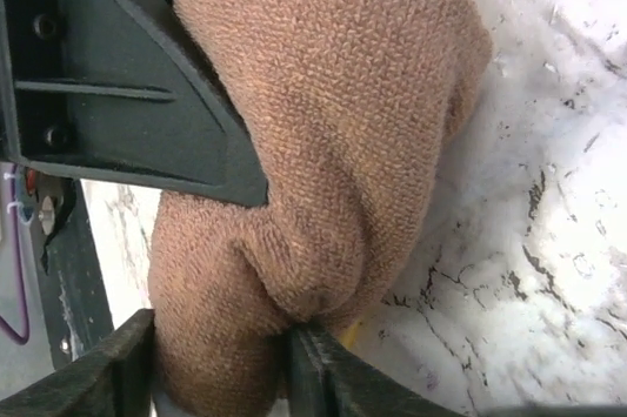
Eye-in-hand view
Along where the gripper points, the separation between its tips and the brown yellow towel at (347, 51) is 8 mm.
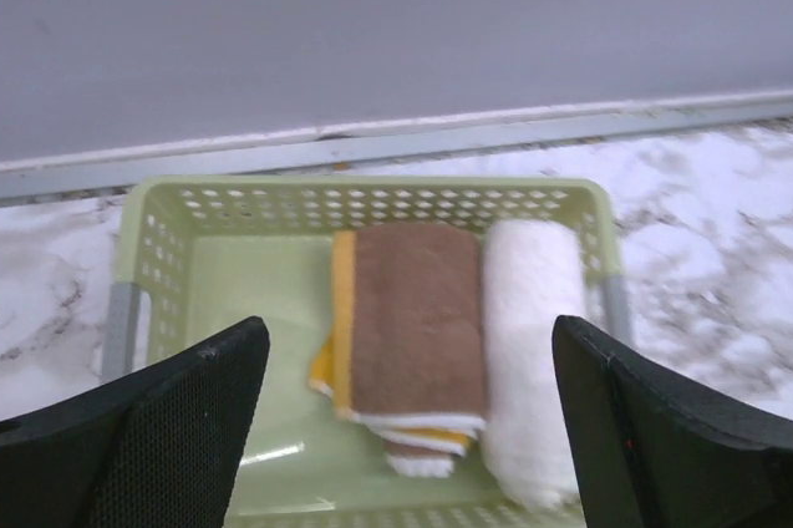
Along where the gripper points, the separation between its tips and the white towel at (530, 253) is 138 mm.
